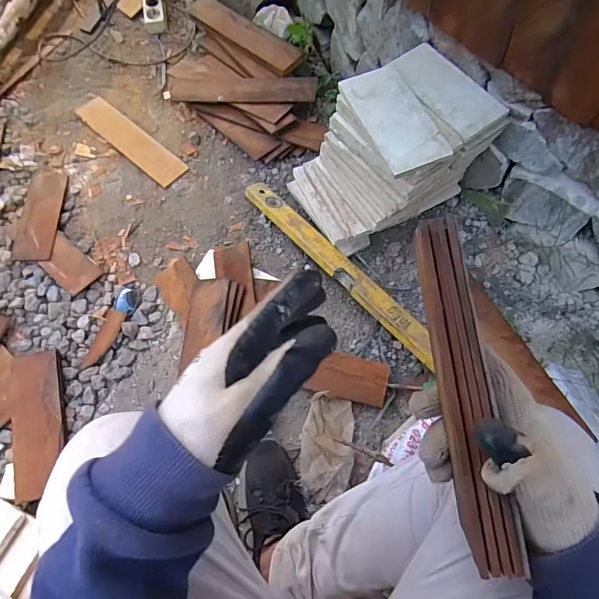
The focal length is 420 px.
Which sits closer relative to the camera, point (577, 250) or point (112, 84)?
point (577, 250)

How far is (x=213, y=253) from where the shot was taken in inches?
34.44

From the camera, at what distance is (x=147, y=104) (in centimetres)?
111.1

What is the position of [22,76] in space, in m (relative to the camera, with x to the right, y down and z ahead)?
(-0.757, -0.611, 1.152)

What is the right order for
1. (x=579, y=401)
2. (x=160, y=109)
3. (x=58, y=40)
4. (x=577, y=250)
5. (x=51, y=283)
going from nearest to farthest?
(x=579, y=401) → (x=577, y=250) → (x=51, y=283) → (x=160, y=109) → (x=58, y=40)

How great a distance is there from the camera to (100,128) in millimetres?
1070

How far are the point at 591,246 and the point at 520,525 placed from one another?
67.1 cm

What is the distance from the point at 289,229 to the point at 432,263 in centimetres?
59.3

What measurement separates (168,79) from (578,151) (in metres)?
0.986

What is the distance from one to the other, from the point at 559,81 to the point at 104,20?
4.136ft

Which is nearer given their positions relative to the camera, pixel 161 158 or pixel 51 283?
pixel 51 283

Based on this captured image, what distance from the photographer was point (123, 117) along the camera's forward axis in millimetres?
1081

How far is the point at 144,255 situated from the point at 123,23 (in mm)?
819

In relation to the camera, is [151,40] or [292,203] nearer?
[292,203]

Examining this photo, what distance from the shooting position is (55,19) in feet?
4.166

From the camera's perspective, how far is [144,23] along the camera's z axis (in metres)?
1.244

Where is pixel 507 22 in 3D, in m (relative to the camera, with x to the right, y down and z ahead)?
(0.298, -0.396, 0.603)

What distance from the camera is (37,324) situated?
854 millimetres

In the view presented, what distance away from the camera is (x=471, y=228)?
87.8 cm

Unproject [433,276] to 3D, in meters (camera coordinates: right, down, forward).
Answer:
(0.093, -0.016, 0.292)

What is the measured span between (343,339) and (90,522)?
0.638 m

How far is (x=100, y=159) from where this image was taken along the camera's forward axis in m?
1.032

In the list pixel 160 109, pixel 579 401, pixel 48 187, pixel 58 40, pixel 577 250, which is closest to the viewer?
pixel 579 401
